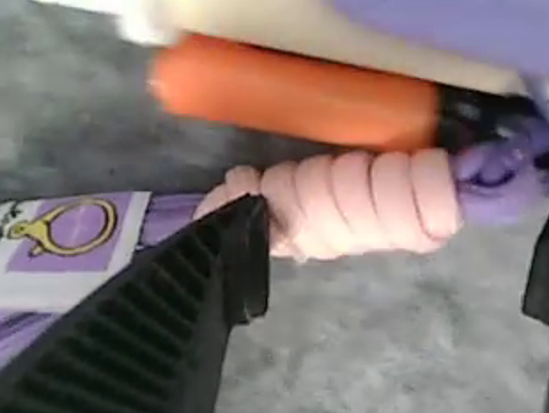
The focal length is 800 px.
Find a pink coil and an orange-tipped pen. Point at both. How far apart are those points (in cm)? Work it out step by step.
Pink coil: pixel (347, 201), depth ~ 12.5 cm
Orange-tipped pen: pixel (287, 94), depth ~ 12.3 cm
Offset in the image plane ~ 1.9 cm
Depth offset = 12.5 - 12.3 = 0.2 cm
Straight-line distance = sqrt(offset in the image plane**2 + depth offset**2) = sqrt(1.9**2 + 0.2**2) = 1.9 cm
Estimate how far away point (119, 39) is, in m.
0.12
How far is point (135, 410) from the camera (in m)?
0.09
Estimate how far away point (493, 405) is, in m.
0.15
